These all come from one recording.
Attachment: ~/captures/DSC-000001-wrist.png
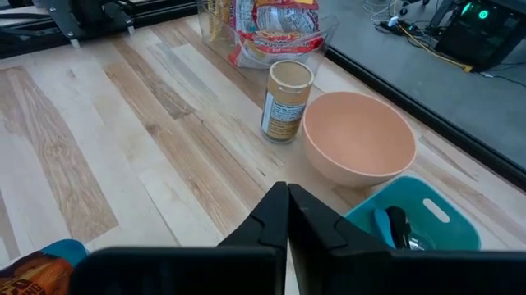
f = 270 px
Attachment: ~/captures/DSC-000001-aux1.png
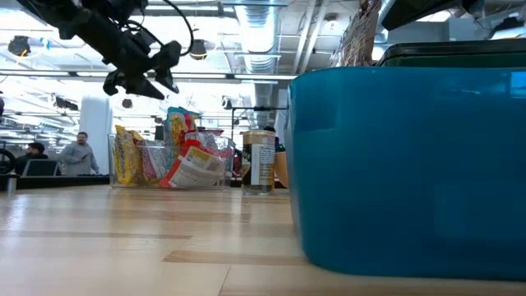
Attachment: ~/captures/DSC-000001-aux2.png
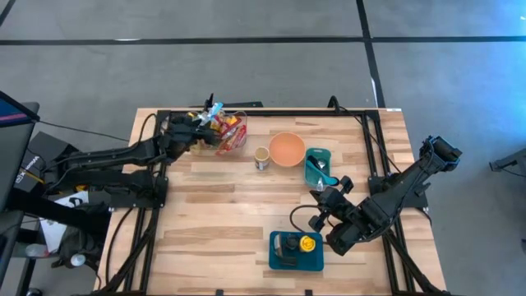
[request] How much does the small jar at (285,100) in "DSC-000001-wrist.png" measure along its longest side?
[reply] 116 mm
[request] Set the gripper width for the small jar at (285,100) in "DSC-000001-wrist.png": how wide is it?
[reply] 54 mm
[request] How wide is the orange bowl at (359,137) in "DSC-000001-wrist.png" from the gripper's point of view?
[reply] 149 mm
